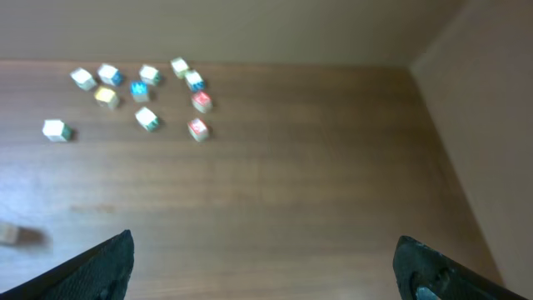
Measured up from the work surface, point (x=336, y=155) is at 0.000 m.
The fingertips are 0.449 m off the work surface.
